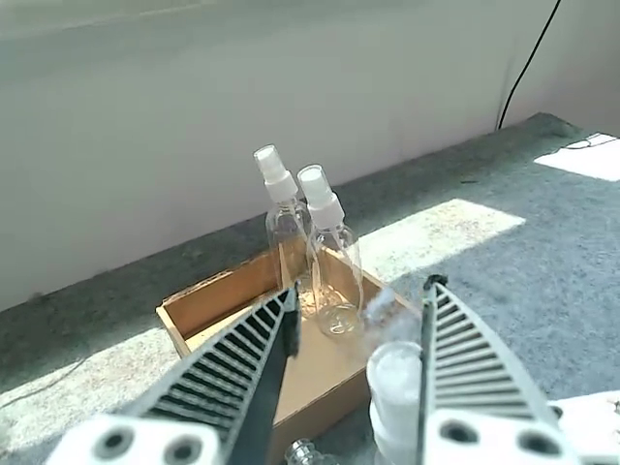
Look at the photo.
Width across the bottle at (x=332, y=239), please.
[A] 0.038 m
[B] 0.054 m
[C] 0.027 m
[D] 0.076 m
A
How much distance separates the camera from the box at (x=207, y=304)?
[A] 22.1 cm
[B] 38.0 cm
B
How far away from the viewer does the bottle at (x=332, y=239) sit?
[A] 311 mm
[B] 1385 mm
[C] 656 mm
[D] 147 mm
A
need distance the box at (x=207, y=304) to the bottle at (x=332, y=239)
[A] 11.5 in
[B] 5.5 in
B
